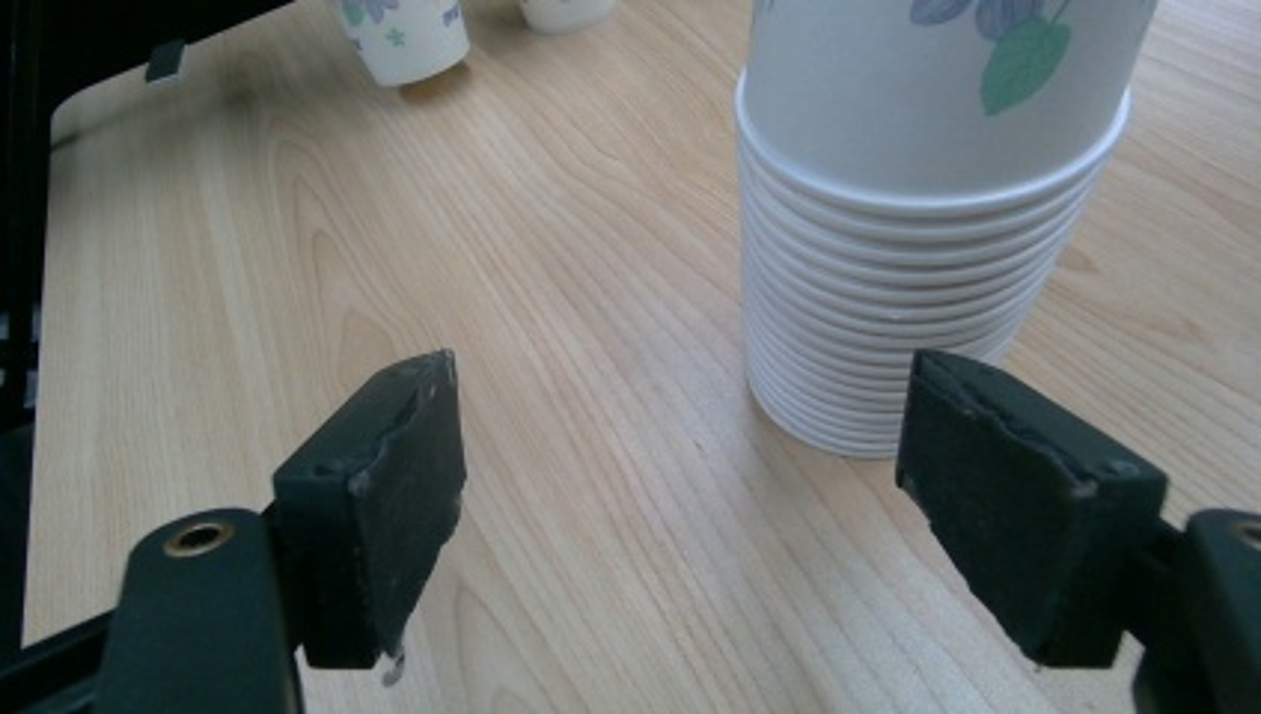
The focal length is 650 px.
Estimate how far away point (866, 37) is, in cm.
9.5
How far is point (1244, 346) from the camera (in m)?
0.187
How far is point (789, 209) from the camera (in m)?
0.128
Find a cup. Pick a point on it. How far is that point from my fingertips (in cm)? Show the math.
Where the fingertips would meet: at (680, 394), depth: about 11.2 cm
Cup: at (408, 37), depth: about 31.3 cm
Ahead = object depth - fingertip depth = 31.3 - 11.2 = 20.1 cm
Right of the fingertips: about -11.6 cm
Down from the fingertips: about -16.2 cm
Straight-line distance = sqrt(ahead^2 + right^2 + down^2) = sqrt(20.1^2 + (-11.6)^2 + (-16.2)^2) = 28.3 cm
